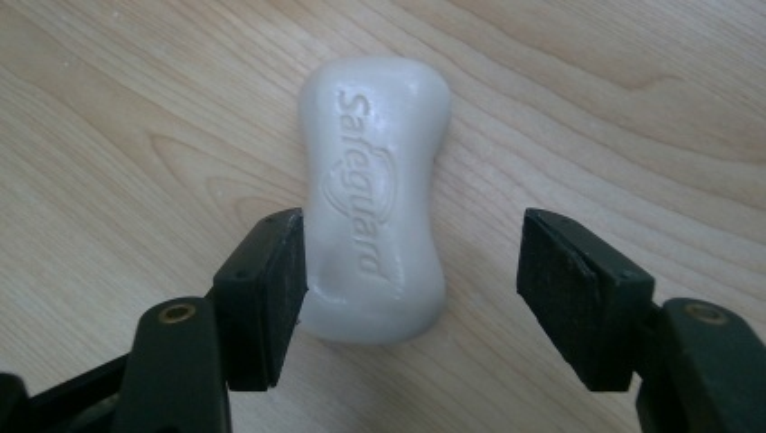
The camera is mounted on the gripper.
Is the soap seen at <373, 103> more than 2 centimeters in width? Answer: yes
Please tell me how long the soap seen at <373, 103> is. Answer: ~8.9 centimeters
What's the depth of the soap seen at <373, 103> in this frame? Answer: ~11.8 centimeters
